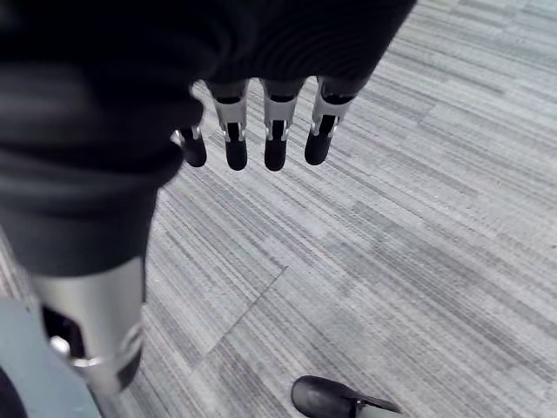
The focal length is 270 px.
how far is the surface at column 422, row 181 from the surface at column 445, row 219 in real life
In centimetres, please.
~9.7 centimetres

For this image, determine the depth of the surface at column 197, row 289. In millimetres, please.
~594 millimetres

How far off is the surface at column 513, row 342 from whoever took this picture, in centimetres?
~45.1 centimetres

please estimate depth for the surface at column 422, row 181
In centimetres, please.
~60.2 centimetres

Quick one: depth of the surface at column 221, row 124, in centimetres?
~17.0 centimetres

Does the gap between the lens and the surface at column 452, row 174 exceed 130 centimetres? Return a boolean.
false

